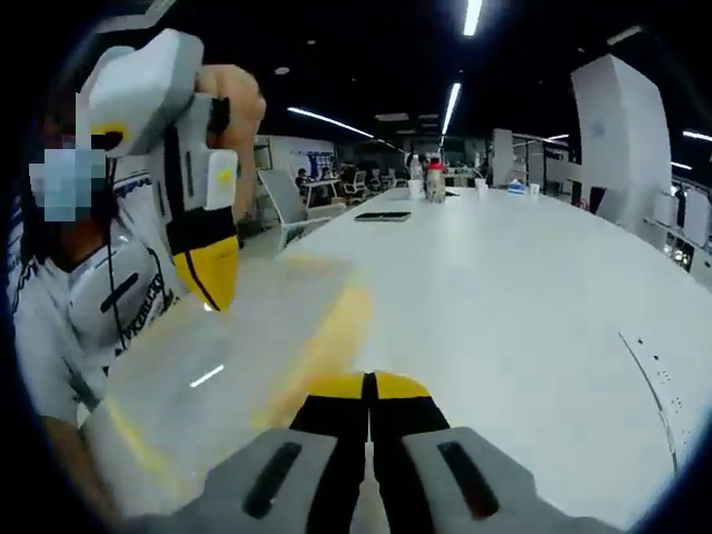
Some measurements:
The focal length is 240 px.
The spot at column 515, row 191 has a depth from the camera of 118.5 cm.
Comparing the spot at column 233, row 122 with the spot at column 547, row 347, the object at greater depth is the spot at column 547, row 347.
Of the spot at column 468, row 253 and the spot at column 215, row 412, nearest the camera position is the spot at column 215, row 412.
The range from the camera to the spot at column 541, row 340 is 17.3 cm.
The distance between the lens and the spot at column 215, row 148 is 10.1 cm.
A string stretched from the spot at column 215, row 148 to the spot at column 215, row 412 would measure 19.1 cm.
A string stretched from the spot at column 547, row 347 to the spot at column 541, row 340 would measure 1.1 cm.
